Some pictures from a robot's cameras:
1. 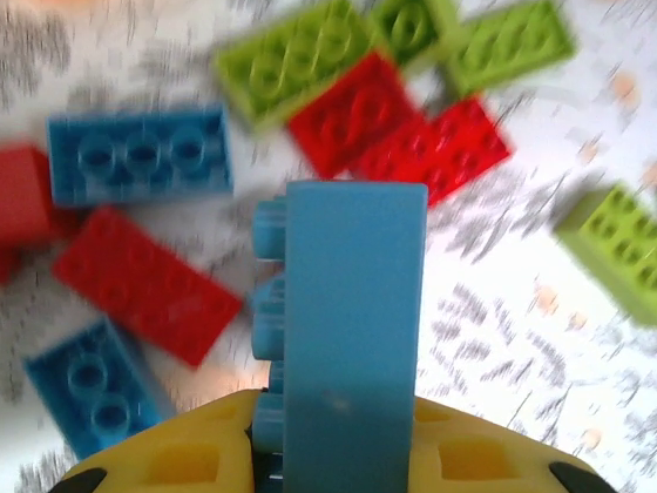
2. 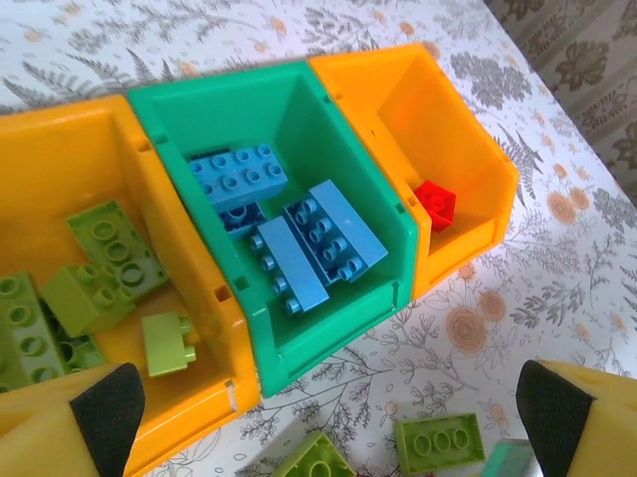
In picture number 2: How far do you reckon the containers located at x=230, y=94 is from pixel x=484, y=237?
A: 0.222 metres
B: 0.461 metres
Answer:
A: 0.222 metres
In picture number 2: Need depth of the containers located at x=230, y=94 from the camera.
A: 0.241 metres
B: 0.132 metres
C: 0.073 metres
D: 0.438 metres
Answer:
A: 0.241 metres
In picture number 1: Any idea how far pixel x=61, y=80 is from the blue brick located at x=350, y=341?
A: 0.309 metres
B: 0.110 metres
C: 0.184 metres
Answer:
C: 0.184 metres
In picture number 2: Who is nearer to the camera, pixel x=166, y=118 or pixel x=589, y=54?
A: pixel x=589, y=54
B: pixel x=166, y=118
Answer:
B: pixel x=166, y=118
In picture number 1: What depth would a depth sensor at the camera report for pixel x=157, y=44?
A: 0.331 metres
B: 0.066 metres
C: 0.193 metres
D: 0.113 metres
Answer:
C: 0.193 metres
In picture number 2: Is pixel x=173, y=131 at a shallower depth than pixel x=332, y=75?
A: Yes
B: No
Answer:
A: Yes
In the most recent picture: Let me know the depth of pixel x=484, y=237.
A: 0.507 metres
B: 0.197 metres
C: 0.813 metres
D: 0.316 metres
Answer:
D: 0.316 metres
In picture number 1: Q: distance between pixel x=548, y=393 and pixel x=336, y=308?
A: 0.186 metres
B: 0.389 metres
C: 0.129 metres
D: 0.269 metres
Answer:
A: 0.186 metres
